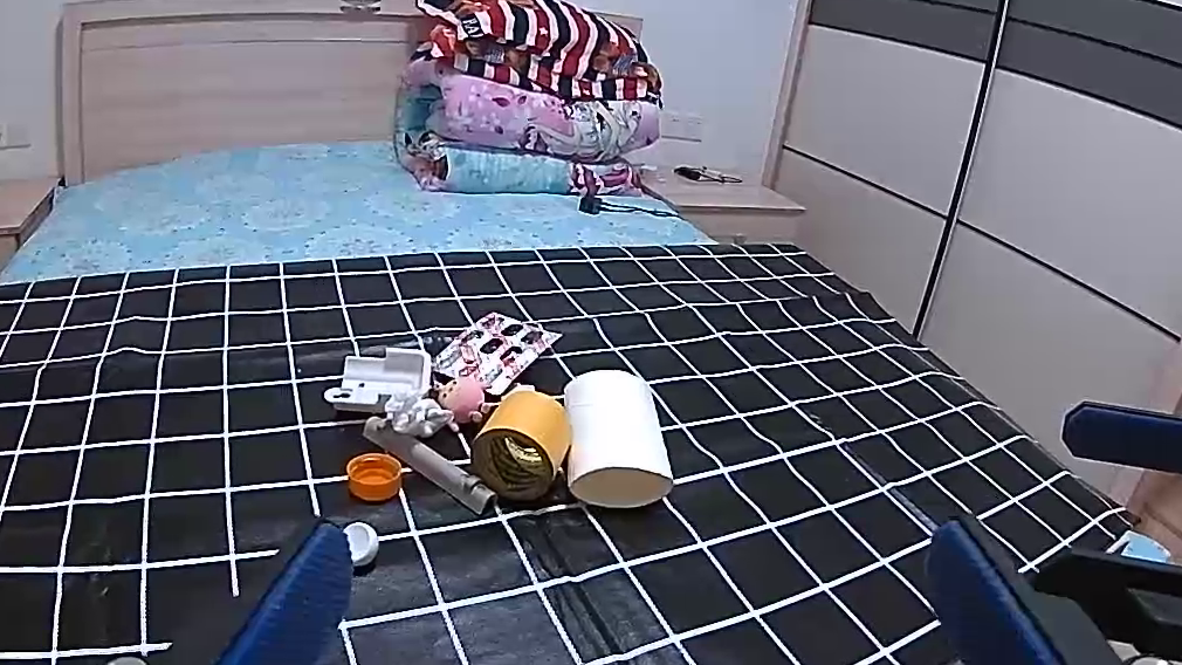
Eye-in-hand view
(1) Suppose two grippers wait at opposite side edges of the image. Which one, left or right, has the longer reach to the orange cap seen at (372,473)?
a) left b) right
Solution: b
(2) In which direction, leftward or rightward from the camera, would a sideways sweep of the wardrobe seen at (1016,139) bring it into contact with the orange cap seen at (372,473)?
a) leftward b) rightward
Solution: a
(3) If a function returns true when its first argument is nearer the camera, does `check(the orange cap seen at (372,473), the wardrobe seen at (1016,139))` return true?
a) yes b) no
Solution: a
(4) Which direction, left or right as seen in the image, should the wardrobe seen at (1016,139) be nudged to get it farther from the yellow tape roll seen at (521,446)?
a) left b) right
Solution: b
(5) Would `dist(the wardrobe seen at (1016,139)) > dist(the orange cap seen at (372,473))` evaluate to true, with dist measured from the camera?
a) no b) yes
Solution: b
